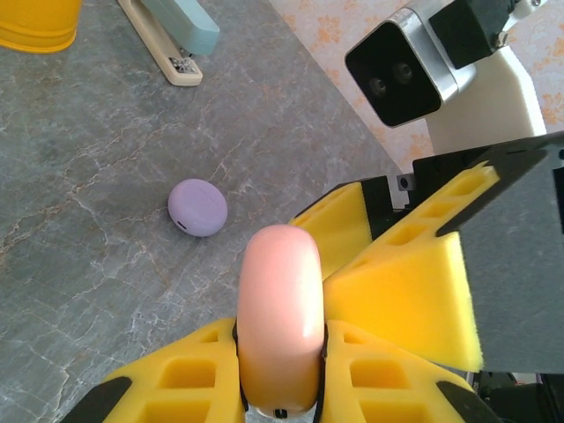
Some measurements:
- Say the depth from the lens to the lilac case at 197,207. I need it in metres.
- around 0.271 m
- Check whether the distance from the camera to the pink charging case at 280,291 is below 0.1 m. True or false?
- true
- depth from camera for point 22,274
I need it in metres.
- around 0.196 m
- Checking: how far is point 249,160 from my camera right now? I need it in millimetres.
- around 369 mm
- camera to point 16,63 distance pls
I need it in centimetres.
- around 25.9 cm
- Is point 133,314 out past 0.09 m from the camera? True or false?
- true
